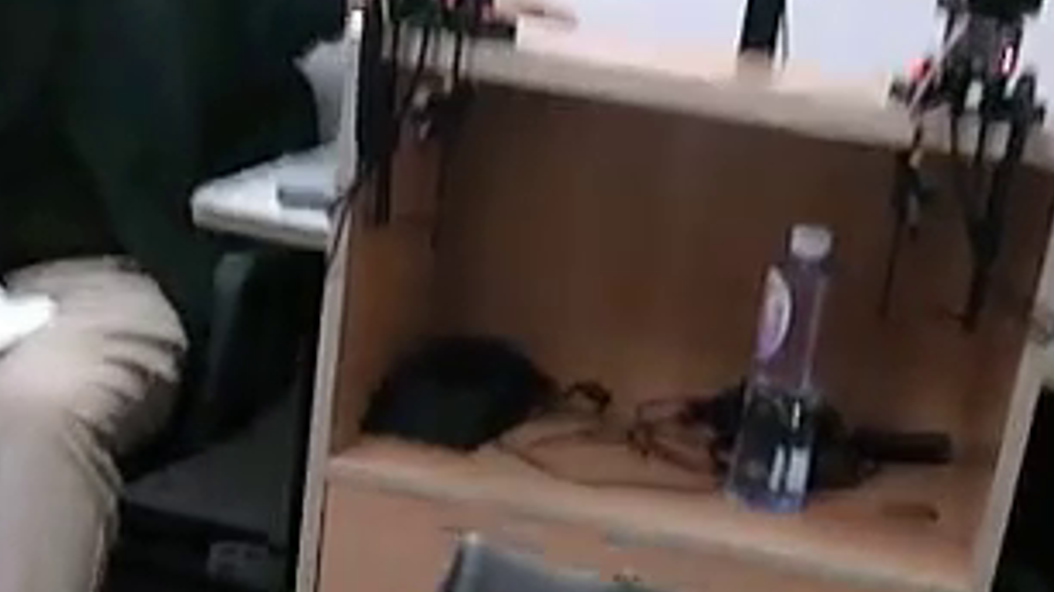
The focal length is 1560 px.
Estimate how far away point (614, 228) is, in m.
1.329
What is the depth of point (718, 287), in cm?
132.3
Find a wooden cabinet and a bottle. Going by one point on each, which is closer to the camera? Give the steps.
Wooden cabinet: at (669, 280), depth ≈ 133.2 cm
Bottle: at (790, 366), depth ≈ 121.1 cm
Compare the depths: 121.1 < 133.2
Closer to the camera: bottle
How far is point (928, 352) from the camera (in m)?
1.296
